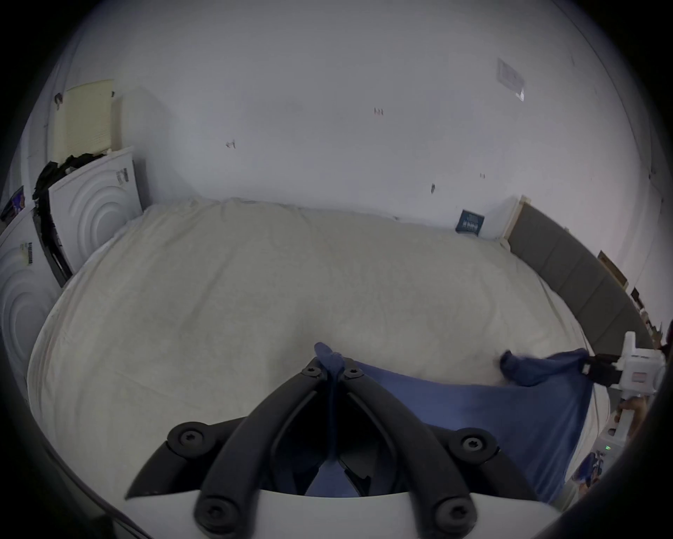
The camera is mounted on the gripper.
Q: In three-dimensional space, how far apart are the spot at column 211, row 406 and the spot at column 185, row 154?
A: ~93.2 cm
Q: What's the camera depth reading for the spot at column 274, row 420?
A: ~5.4 cm
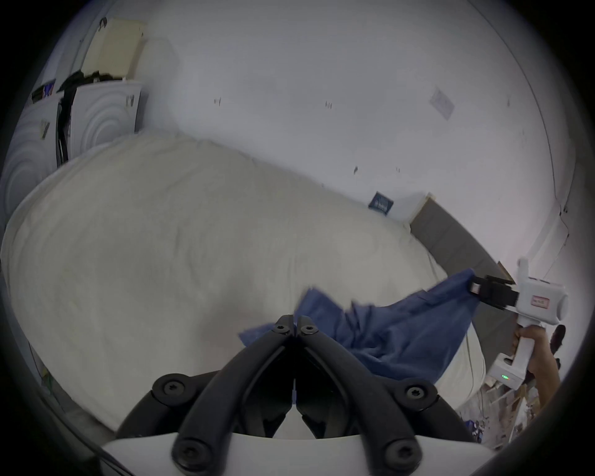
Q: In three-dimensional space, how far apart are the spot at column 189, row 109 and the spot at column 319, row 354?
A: ~118.6 cm
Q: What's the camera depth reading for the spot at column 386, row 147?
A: ~88.3 cm
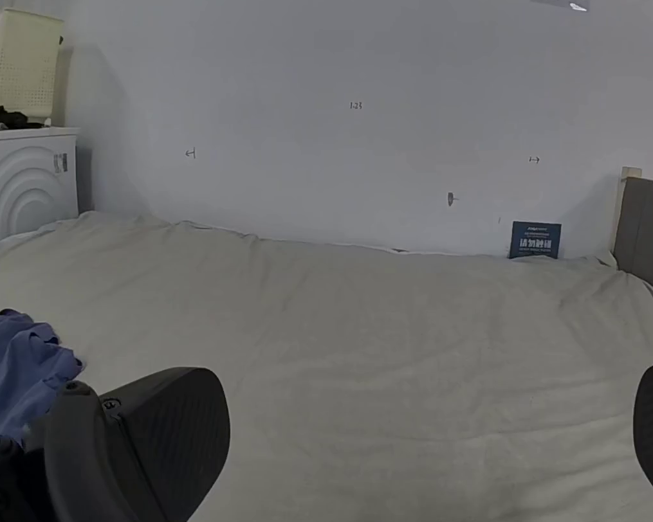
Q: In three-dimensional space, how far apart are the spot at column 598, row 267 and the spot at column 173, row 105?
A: ~160.6 cm
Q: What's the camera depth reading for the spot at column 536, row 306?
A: ~69.9 cm
